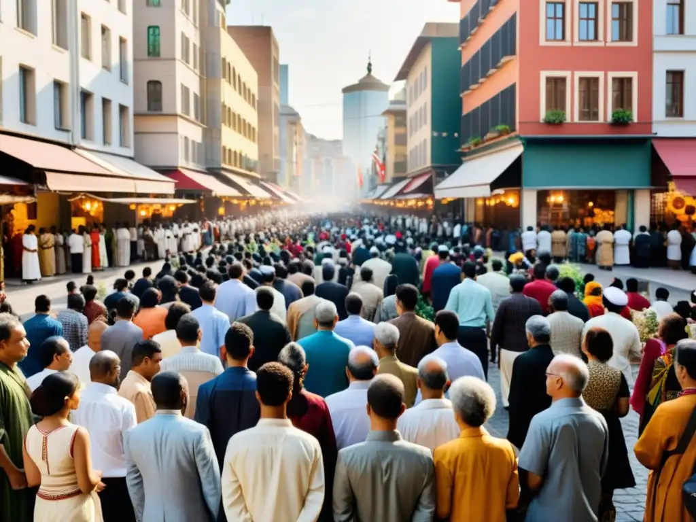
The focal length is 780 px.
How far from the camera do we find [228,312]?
1018 cm

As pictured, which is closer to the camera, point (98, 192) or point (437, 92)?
point (98, 192)

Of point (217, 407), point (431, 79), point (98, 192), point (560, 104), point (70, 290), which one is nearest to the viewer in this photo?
point (217, 407)

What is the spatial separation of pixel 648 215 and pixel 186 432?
98.1 ft

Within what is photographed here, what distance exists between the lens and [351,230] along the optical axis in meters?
27.8

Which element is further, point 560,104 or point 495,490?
point 560,104

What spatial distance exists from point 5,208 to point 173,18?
19797 mm

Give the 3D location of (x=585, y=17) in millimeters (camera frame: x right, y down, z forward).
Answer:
(9328, -9568, 30812)

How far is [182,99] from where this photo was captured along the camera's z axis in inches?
1661

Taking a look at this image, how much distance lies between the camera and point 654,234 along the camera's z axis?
27.7 m

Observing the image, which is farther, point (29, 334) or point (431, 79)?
point (431, 79)

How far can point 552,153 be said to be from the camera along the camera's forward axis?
31.1 m

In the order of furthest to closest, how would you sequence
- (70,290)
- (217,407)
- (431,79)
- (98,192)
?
(431,79), (98,192), (70,290), (217,407)

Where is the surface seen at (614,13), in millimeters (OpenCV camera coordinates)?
(10455, -9709, 30750)

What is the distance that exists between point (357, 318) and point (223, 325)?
1.54m

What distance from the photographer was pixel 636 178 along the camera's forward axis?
102 ft

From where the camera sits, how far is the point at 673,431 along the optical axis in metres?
4.84

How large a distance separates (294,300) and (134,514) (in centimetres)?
606

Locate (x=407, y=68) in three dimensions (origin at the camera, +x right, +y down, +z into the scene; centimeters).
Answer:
(482, -1560, 6353)

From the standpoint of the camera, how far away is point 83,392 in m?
5.26

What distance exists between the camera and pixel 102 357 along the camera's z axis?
525 centimetres

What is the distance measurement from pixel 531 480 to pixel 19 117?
882 inches

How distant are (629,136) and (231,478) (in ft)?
96.2
